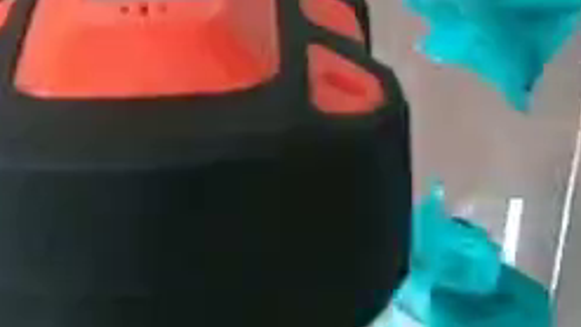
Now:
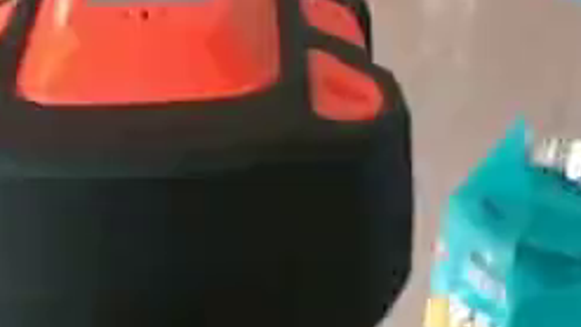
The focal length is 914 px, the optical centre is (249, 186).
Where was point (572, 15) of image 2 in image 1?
hidden
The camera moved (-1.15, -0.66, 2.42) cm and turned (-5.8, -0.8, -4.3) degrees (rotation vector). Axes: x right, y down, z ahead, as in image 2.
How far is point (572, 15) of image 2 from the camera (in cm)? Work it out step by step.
Same point in image 1: hidden, so can't triangulate
Depth by eye: about 39.7 cm
